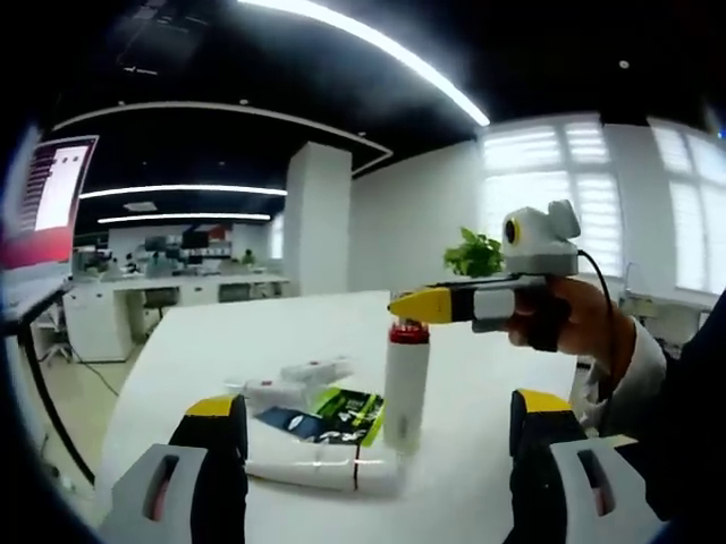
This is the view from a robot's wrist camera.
> Please tell me the depth of the point at (304, 144) as seen from the camera. (in m) Number only.
2.77
> I want to know how far the point at (431, 136) is from the point at (324, 88). (in m) Number only.
1.63
> Determine whether the point at (259, 236) is positioned at a distance of less than 9 metres from the camera. (yes/no)
yes
> How far do you reckon the point at (304, 144) is from the point at (208, 243) (m)? Number only.
2.99
> depth from camera for the point at (208, 243)
(in m) Number only.
4.06
> Along the viewing direction, how far away is the point at (431, 136) (m)? Number only.
2.82
> Tell me which of the point at (324, 88) and the point at (444, 145) sits nearer to the lens.
point at (324, 88)
> What is the depth value of the point at (482, 286) (m)? Number only.
0.17
